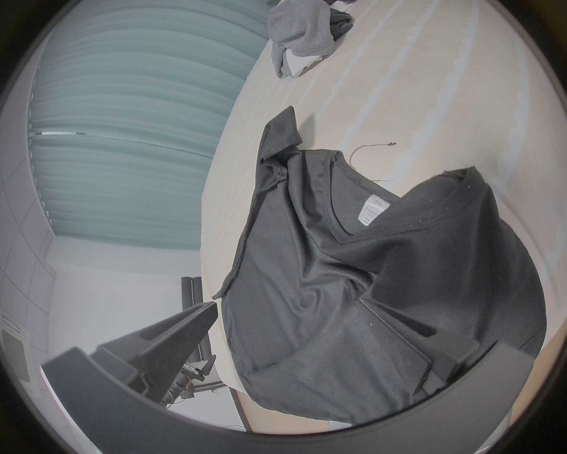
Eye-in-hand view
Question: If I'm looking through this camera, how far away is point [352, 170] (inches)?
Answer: 5.9 in

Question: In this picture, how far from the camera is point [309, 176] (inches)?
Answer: 7.9 in

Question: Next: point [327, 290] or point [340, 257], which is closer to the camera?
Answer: Point [340, 257]

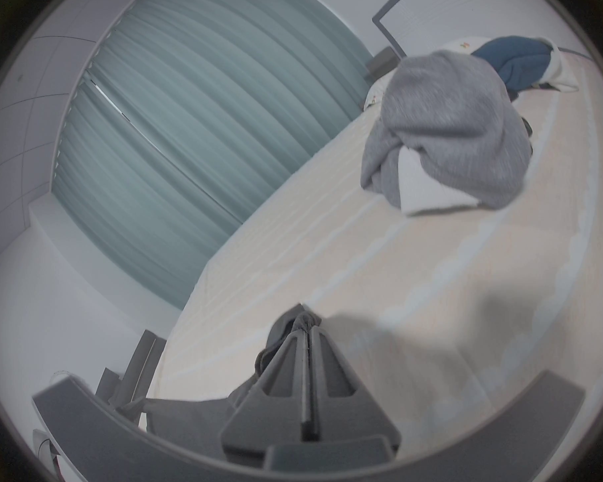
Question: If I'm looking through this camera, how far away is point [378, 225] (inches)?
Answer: 7.7 in

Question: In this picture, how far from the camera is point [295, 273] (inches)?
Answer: 10.2 in

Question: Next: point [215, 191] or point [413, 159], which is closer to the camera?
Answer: Point [413, 159]

